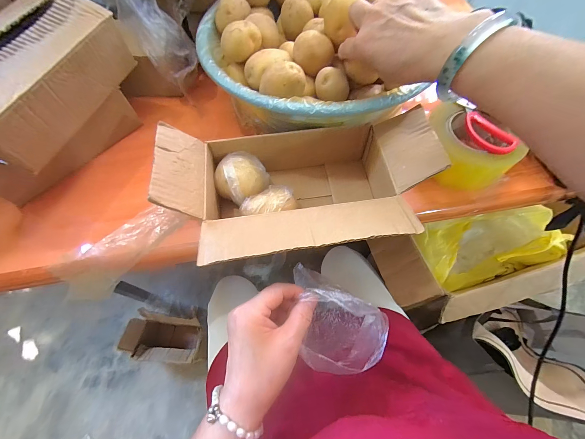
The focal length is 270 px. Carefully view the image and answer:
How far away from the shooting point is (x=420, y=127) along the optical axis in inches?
11.89

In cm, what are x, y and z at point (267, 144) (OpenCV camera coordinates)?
(-3.3, -9.8, 34.8)

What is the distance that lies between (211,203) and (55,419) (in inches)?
41.85

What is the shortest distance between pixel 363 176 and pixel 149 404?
99.3 cm

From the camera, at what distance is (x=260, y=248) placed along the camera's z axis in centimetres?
24.1

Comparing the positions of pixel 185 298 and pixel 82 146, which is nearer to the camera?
pixel 82 146

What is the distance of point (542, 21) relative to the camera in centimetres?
125.9

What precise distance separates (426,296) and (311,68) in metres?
0.409

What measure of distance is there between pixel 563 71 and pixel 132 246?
43.1cm

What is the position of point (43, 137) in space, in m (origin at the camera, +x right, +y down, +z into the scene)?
(-0.291, -0.096, 0.311)

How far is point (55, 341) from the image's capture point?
3.146 ft

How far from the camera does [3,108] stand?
25.8cm

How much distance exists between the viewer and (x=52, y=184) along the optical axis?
14.63 inches

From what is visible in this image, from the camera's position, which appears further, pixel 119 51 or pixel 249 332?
pixel 119 51

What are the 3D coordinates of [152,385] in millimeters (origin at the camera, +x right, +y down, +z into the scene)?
(-462, 549, 881)

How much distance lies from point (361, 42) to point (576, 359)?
83.3 cm

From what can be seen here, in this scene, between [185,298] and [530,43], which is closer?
[530,43]

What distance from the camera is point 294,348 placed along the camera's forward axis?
23.2 cm

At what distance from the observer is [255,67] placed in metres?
0.332

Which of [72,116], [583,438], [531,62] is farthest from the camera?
[583,438]

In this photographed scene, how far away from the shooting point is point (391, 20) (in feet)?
0.808

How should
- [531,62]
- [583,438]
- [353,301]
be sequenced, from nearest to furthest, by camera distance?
[531,62] → [353,301] → [583,438]

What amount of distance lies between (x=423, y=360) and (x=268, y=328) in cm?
26.9
